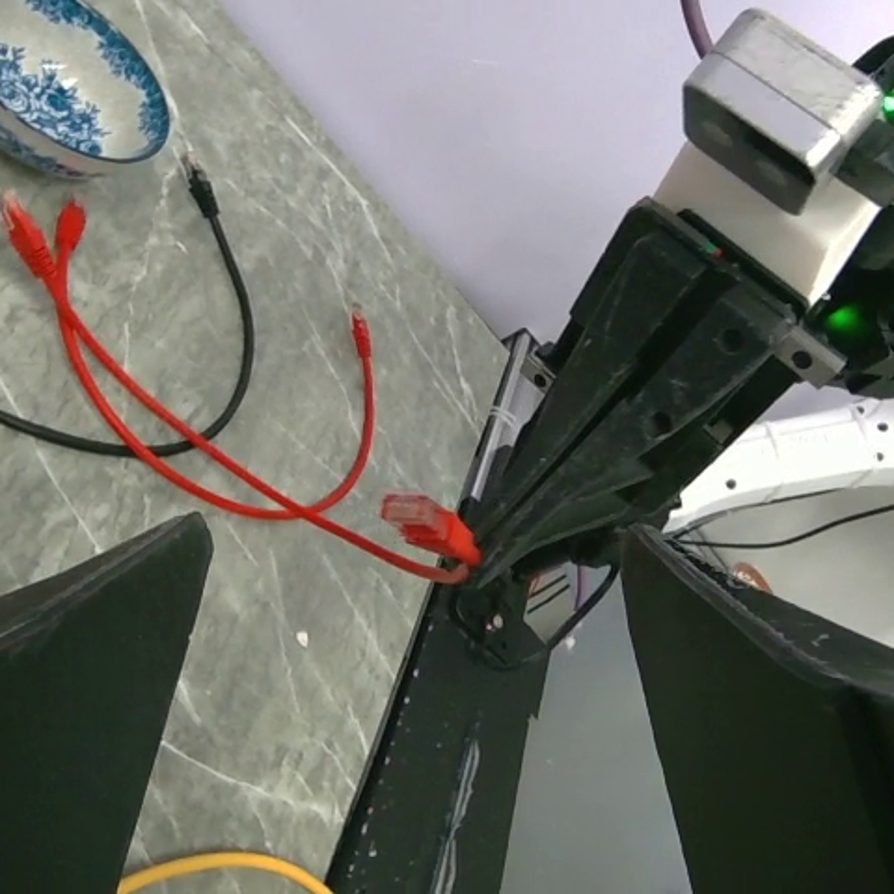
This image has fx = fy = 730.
Are the gripper fingertips closer than 2 centimeters to the red plug @ (x=434, y=529)? Reply YES or NO. -> NO
